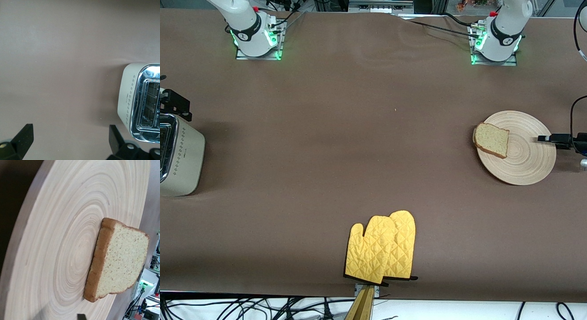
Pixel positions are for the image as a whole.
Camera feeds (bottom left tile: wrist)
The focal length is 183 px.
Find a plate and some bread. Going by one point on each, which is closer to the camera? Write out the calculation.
Plate: pixel (57, 232), depth: about 14.9 cm
Bread: pixel (118, 261), depth: about 26.8 cm
Compare the depths: 14.9 < 26.8
Answer: plate
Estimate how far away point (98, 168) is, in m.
0.166
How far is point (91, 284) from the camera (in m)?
0.251
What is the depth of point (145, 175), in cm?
25.1
